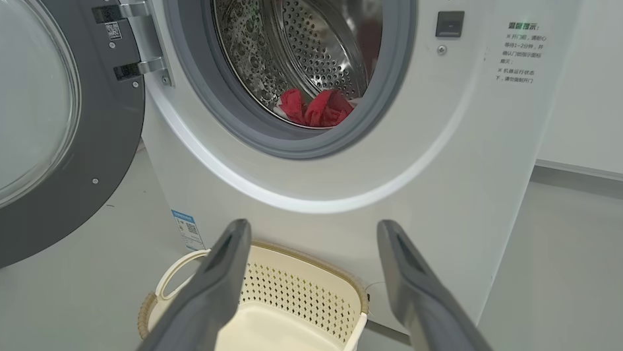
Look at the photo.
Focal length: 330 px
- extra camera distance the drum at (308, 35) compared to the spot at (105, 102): 330 millimeters
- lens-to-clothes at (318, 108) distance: 505 millimeters
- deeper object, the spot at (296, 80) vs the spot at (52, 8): The spot at (296, 80)
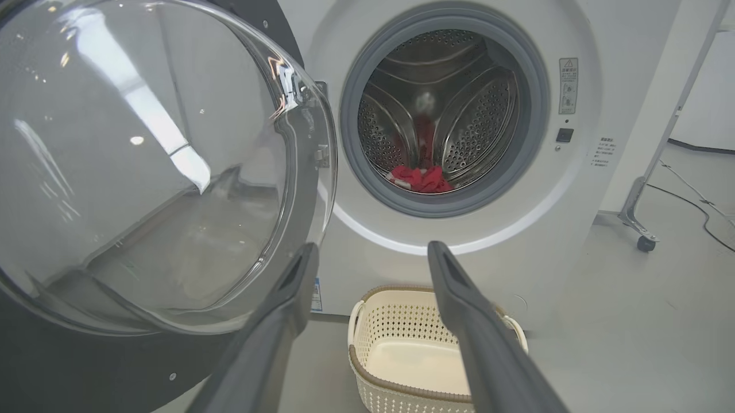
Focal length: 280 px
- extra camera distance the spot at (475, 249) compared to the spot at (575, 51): 167 millimeters
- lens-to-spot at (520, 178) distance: 485 millimeters
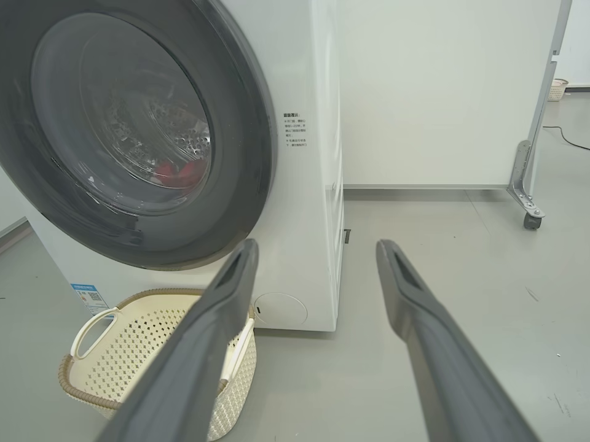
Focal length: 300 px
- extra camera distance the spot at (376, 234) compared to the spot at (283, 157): 500 millimeters
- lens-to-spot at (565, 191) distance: 1033 millimeters
